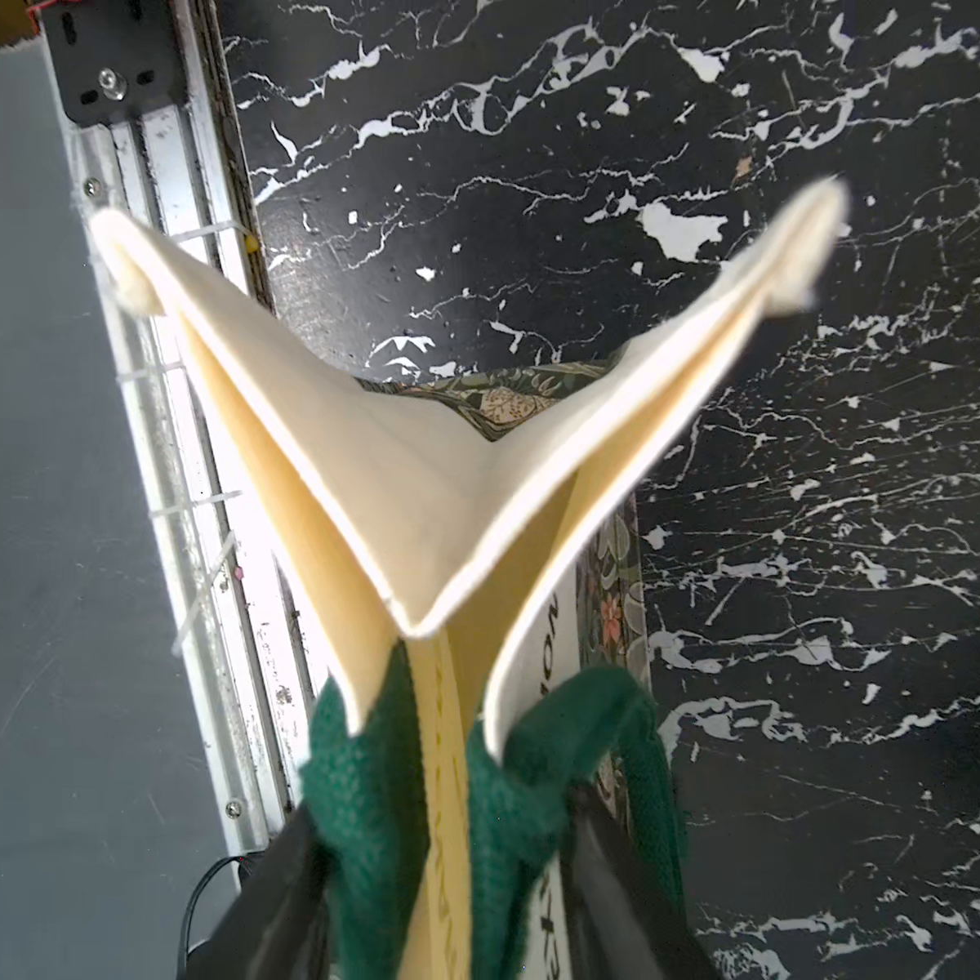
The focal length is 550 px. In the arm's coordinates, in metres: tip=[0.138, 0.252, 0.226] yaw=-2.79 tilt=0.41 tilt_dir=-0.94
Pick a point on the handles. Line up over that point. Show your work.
Handles: pixel (369, 762)
Going straight down, the gripper lands at: (454, 810)
Offset right in the image ≈ -0.009 m
Offset up in the image ≈ 0.018 m
Image right, in the arm's axes = (cos(yaw), sin(yaw)) = (cos(-2.79), sin(-2.79)) = (-0.939, -0.344)
Image up, in the arm's axes = (-sin(yaw), cos(yaw)) = (0.344, -0.939)
Move = offset right × image right + offset up × image up = -0.009 × (-0.939, -0.344) + 0.018 × (0.344, -0.939) = (0.015, -0.014) m
New position = tip + move = (0.138, 0.252) + (0.015, -0.014) = (0.153, 0.238) m
Distance to move = √(0.015² + (-0.014)²) = 0.021 m
Already lined up (within 0.02 m)? 0.021 ≥ 0.02, so no
